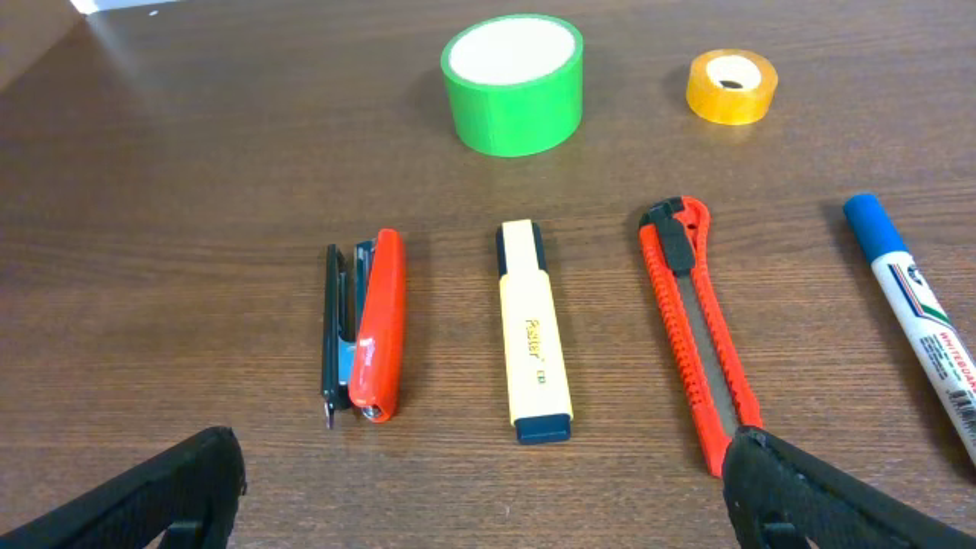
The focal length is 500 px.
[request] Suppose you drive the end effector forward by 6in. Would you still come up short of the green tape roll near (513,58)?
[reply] yes
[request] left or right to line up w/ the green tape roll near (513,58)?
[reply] Right, that's it.
